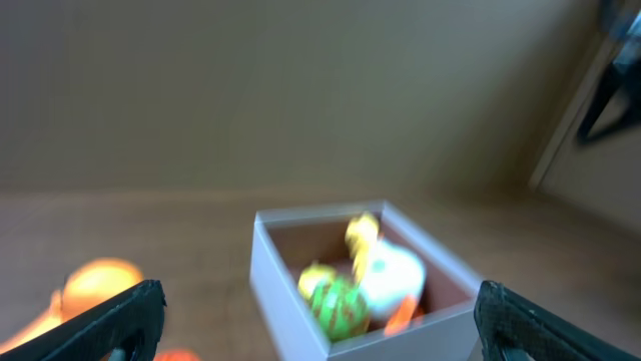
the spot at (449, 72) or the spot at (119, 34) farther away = The spot at (449, 72)
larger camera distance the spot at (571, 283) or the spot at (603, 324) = The spot at (571, 283)
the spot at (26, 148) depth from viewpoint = 49.5 cm
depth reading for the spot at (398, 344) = 26.4 cm
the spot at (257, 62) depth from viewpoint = 56.9 cm
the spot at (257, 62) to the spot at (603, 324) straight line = 65.5 cm
